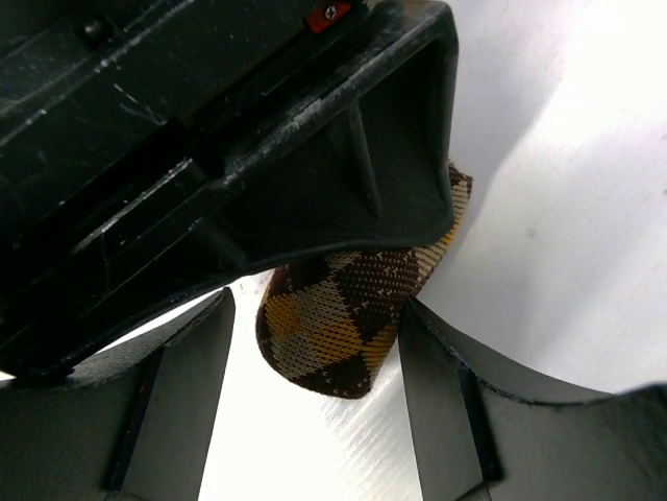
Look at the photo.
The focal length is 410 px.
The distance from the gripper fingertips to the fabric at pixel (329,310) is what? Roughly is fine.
1 inch
